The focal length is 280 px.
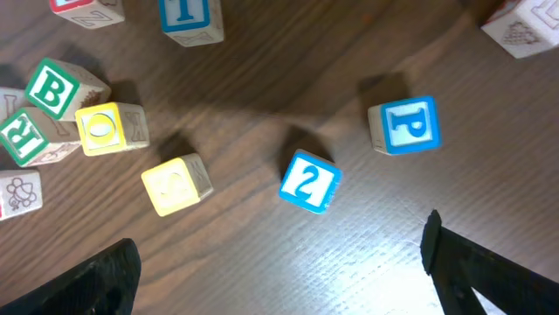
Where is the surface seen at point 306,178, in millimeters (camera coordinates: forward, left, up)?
(169, -17, -13)

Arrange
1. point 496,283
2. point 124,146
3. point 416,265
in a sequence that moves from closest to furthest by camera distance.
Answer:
point 496,283, point 124,146, point 416,265

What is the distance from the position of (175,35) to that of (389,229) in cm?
19.1

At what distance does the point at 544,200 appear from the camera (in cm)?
18.7

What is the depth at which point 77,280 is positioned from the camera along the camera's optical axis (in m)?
0.065

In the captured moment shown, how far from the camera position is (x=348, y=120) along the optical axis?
194 millimetres

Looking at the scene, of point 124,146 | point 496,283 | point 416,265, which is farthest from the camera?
point 416,265

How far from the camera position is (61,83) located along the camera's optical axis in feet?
0.581

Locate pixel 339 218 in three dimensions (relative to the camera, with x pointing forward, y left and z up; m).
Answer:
(0.200, -0.044, -0.044)

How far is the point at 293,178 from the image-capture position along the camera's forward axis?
0.170 meters

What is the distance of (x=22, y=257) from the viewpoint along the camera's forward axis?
226 mm

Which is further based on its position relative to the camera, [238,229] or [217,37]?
[238,229]

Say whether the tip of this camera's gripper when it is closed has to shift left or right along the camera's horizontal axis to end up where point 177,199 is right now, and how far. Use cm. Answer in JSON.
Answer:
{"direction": "left", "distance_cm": 6.2}

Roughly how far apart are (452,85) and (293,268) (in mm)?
167

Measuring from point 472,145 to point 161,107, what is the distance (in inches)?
8.56

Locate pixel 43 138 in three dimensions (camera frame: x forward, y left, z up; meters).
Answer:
(0.181, 0.151, 0.011)

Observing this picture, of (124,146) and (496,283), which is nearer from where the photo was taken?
(496,283)

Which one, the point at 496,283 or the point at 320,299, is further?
the point at 320,299

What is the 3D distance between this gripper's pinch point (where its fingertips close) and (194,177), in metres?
0.103

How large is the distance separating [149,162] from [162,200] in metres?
0.044

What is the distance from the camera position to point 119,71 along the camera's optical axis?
0.672 ft

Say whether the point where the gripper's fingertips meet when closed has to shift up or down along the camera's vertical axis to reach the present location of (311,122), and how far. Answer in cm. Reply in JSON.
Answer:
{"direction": "up", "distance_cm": 5.8}

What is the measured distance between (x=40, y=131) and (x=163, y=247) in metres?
0.113

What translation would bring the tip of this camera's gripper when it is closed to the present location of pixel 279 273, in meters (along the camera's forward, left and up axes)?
(0.113, -0.002, -0.051)

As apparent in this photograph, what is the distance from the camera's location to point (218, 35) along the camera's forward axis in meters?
0.185

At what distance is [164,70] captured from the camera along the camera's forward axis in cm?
20.2

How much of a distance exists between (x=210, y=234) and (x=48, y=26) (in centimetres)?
19.4
